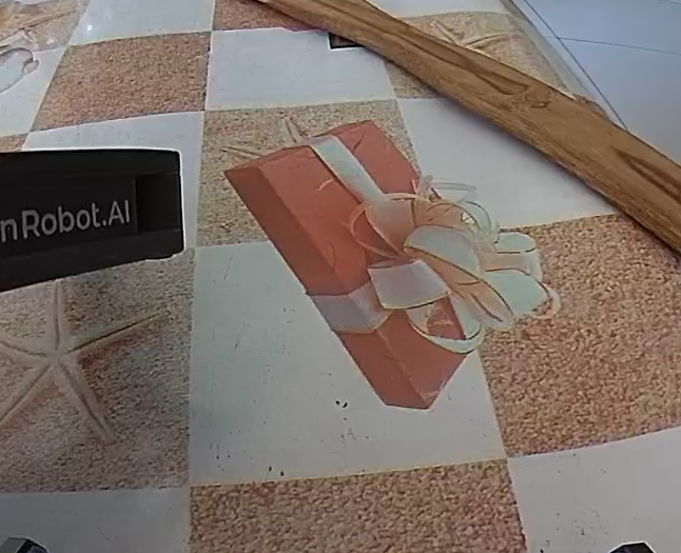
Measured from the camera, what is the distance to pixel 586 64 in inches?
56.05

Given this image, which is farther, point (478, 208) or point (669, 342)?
point (478, 208)

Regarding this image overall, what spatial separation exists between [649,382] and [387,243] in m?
0.073

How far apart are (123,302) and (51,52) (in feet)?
0.515

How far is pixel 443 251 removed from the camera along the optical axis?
0.164 metres

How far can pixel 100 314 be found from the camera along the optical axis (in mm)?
148

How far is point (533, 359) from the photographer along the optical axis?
0.141 metres

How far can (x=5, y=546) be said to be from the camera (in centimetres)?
9.3

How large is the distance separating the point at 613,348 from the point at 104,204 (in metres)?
0.114

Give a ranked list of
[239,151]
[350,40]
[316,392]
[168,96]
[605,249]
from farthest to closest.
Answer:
[350,40], [168,96], [239,151], [605,249], [316,392]

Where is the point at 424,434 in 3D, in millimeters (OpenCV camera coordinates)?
(17, 32, 128)

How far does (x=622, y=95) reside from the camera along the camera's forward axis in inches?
52.65

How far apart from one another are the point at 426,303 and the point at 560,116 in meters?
0.084

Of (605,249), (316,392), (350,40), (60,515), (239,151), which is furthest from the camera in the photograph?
(350,40)

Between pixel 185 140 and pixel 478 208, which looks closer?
pixel 478 208

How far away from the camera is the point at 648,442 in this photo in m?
0.124

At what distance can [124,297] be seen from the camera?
0.152 meters

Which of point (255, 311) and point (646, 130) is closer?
point (255, 311)

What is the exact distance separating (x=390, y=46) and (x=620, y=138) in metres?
0.087

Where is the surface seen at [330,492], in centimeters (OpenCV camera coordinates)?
(-0.2, 4.1, 12.0)

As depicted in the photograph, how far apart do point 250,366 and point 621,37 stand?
5.765 ft

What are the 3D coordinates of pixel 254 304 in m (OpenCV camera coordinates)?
(-0.020, 0.007, 0.151)

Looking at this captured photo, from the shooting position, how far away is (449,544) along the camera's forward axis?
112 mm
